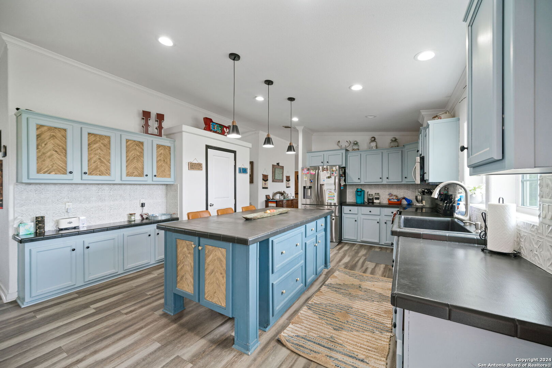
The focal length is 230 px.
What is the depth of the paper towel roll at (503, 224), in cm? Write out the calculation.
Endpoints: (502, 203), (502, 252)
Physical size ≈ 27.6 cm
Size in pixels = 252 − 203 = 49 px
Depth = focal length × physical size / size in pixels = 230 × 27.6 / 49 = 129.6 cm
